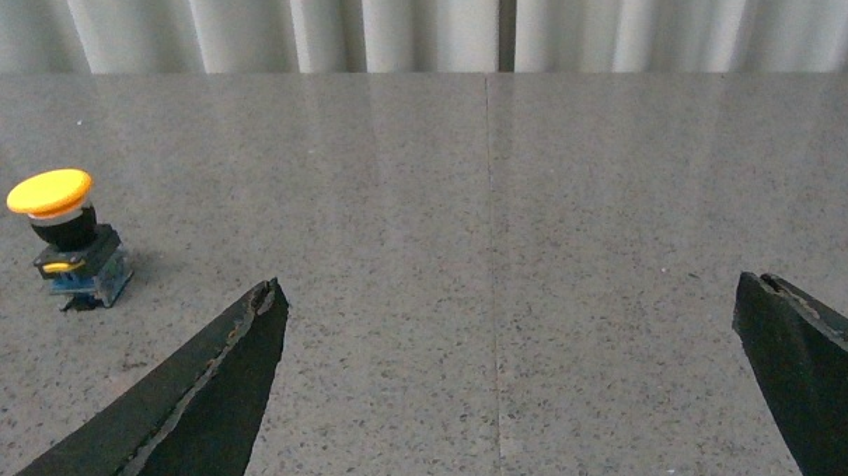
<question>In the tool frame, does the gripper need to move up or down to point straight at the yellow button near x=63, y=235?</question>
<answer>Down</answer>
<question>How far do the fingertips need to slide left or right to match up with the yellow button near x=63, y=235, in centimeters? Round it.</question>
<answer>22 centimeters left</answer>
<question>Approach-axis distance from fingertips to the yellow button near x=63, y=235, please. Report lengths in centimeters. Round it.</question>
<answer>Approx. 16 centimeters</answer>
